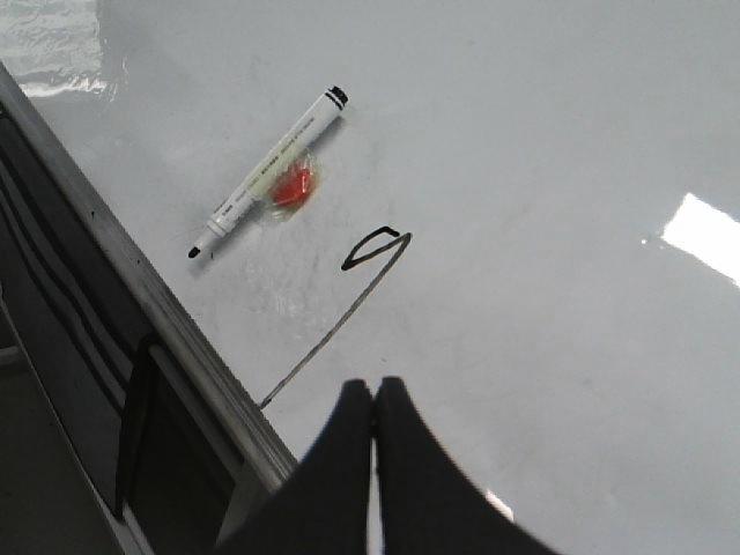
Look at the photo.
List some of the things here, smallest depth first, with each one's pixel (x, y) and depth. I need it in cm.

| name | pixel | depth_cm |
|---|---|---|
| white marker | [258, 183] | 36.2 |
| red candy | [294, 186] | 36.6 |

